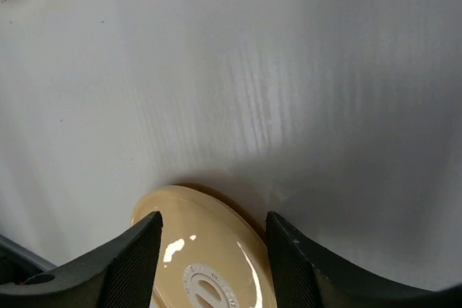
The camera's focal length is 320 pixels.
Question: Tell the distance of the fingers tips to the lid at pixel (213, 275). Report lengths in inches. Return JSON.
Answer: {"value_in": 1.6}

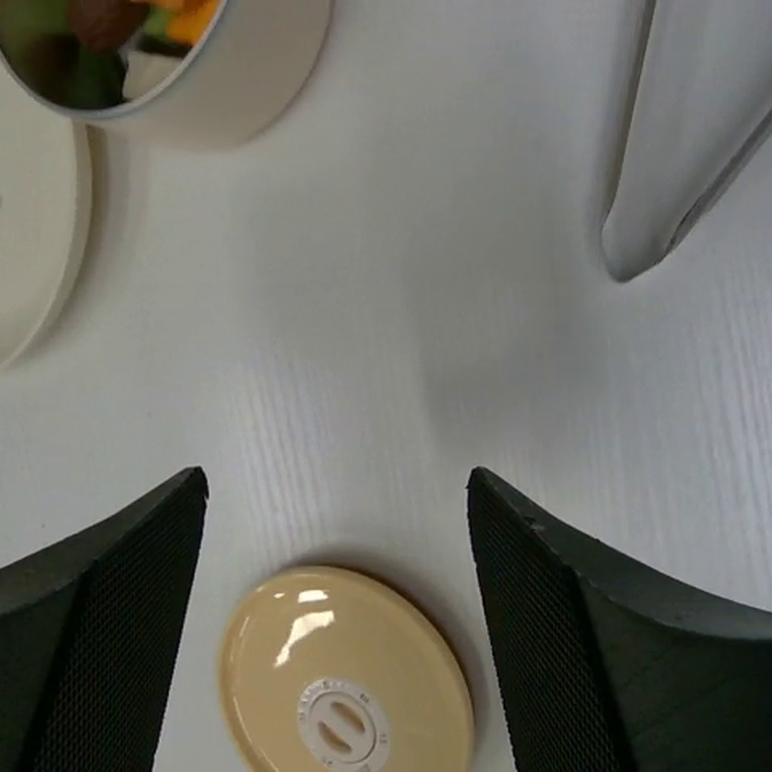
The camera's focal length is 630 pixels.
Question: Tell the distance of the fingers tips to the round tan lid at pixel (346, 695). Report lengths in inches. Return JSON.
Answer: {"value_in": 6.2}

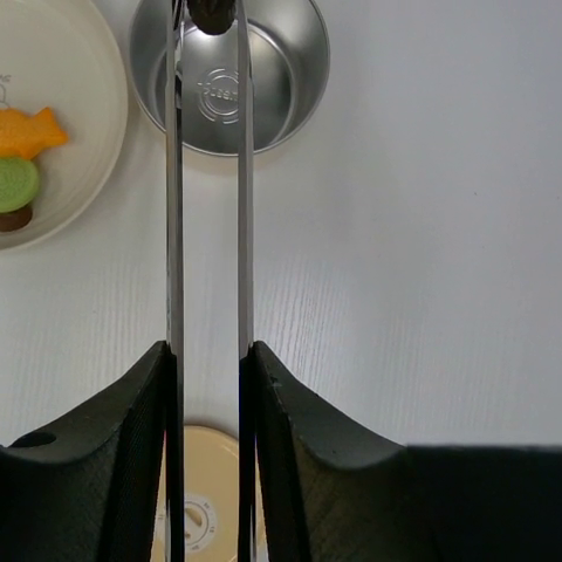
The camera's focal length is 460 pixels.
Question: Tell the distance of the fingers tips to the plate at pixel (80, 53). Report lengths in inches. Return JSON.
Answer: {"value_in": 9.9}

